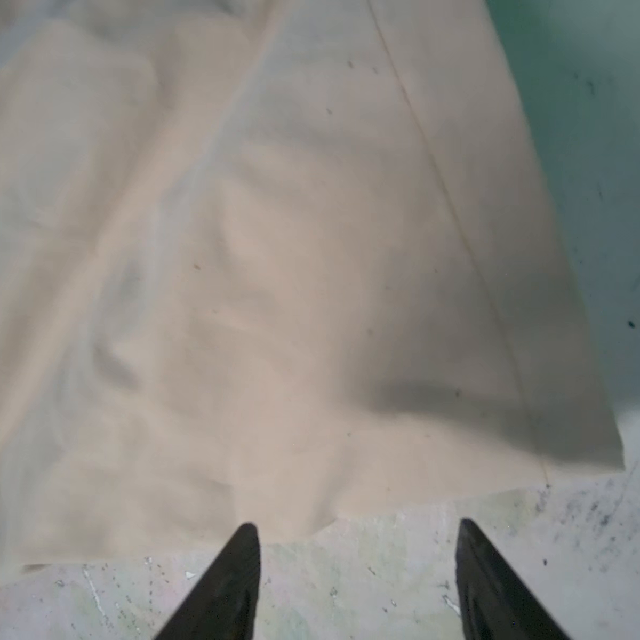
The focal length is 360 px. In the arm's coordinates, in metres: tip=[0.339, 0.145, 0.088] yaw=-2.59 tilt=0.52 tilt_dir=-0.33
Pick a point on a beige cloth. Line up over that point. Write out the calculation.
Beige cloth: pixel (202, 287)
Spot straight below the gripper: (384, 464)
Error right in the picture ≈ -0.064 m
Error up in the picture ≈ 0.062 m
Picture right, in the arm's axes = (cos(yaw), sin(yaw)) = (cos(-2.59), sin(-2.59)) = (-0.852, -0.524)
Picture up, in the arm's axes = (-sin(yaw), cos(yaw)) = (0.524, -0.852)
Move = error right × picture right + error up × picture up = -0.064 × (-0.852, -0.524) + 0.062 × (0.524, -0.852) = (0.087, -0.019) m
Target = tip + move = (0.339, 0.145) + (0.087, -0.019) = (0.426, 0.126) m
Length of the move = √(0.087² + (-0.019)²) = 0.089 m
Lined up to begin with (within 0.02 m)? 0.089 ≥ 0.02, so no
